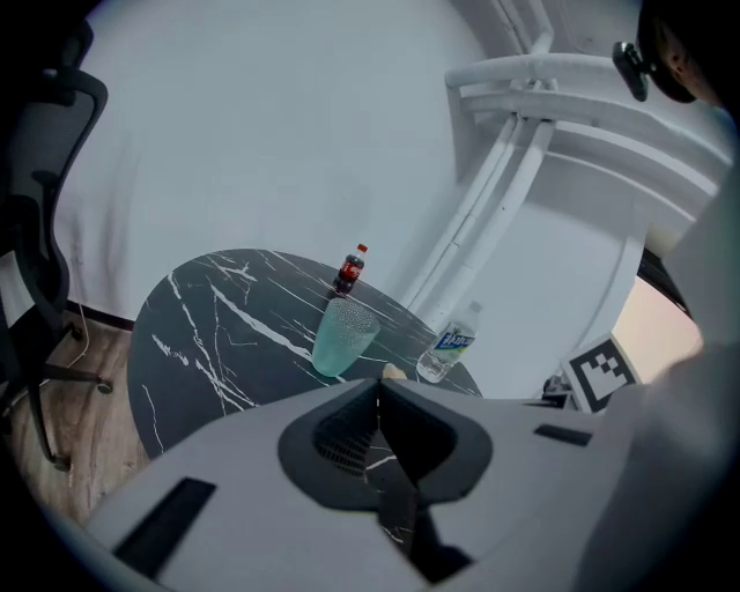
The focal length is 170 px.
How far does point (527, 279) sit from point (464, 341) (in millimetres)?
637

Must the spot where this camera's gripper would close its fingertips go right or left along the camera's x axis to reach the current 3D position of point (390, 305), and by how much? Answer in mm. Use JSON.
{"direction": "right", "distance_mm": 66}

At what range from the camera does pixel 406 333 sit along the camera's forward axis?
0.528m

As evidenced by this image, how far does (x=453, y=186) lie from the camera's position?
0.999 meters

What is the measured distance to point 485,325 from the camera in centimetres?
73.8

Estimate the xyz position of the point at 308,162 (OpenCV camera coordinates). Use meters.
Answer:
(-0.261, -0.543, 0.594)

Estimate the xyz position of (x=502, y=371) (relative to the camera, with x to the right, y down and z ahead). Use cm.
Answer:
(59.3, 35.2, 64.7)

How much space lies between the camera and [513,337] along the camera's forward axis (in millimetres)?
645

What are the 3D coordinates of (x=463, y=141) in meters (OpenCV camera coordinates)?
(0.600, -1.007, 0.851)

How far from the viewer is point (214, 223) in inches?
20.78

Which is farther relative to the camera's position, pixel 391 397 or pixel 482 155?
pixel 482 155

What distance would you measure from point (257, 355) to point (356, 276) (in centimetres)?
37.0

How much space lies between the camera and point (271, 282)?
375 millimetres

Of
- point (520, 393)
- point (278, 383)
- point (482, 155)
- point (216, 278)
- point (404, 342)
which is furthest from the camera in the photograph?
point (482, 155)

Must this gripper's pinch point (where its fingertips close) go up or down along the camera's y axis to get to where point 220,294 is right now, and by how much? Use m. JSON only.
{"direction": "up", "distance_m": 0.054}

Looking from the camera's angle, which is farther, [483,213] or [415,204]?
[415,204]

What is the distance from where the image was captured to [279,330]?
0.266m

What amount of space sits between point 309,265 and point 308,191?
1.122ft

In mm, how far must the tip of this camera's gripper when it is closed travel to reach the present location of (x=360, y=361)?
213

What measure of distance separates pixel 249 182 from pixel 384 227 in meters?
0.683

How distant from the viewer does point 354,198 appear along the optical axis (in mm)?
772

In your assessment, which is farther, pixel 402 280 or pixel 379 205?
pixel 402 280

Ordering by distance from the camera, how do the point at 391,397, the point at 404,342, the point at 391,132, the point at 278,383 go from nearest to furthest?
the point at 391,397
the point at 278,383
the point at 404,342
the point at 391,132

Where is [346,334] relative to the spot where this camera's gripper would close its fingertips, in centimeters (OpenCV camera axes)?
(-3.9, -0.5, 9.6)

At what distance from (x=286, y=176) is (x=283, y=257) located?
35.6 centimetres

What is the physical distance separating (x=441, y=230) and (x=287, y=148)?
2.949 feet

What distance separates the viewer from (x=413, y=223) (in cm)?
101.3
